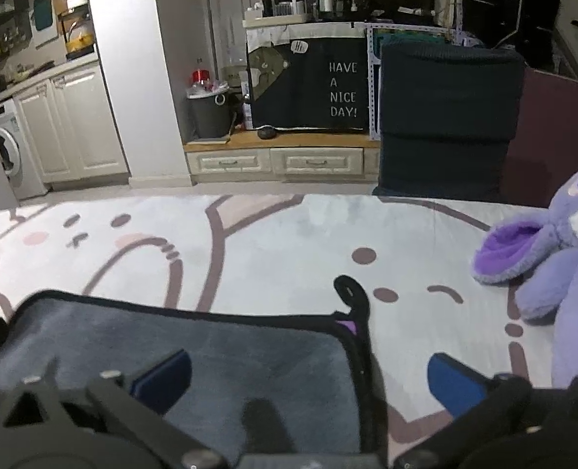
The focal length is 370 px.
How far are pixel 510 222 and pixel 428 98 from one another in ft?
2.208

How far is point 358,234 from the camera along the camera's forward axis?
313 mm

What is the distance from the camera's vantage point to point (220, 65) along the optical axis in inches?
83.57

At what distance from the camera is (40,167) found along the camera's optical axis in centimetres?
230.3

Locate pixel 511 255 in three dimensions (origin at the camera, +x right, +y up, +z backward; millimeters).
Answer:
(170, -13, -245)

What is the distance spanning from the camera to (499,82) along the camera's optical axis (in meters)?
0.769

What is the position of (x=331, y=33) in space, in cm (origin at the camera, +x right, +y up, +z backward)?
(19.2, 98.1, -158.2)

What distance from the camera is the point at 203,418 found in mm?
176

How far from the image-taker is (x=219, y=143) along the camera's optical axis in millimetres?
1980

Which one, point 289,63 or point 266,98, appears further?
point 266,98

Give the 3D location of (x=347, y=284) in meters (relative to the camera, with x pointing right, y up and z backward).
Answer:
(0.042, -0.036, -0.262)

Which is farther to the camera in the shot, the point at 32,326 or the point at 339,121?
the point at 339,121

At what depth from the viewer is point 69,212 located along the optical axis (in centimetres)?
41.8

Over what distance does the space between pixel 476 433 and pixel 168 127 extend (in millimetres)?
2127

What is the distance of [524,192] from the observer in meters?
1.466

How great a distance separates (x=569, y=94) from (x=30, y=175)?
342.3 centimetres

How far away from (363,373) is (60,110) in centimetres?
254.8

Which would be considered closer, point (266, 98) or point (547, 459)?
point (547, 459)

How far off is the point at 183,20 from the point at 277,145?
951mm

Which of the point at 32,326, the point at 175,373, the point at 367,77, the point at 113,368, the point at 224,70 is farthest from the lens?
the point at 224,70

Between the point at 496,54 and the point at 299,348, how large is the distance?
913mm

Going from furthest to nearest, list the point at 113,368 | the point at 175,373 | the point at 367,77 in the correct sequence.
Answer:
the point at 367,77, the point at 113,368, the point at 175,373

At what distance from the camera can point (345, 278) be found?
26.7 cm
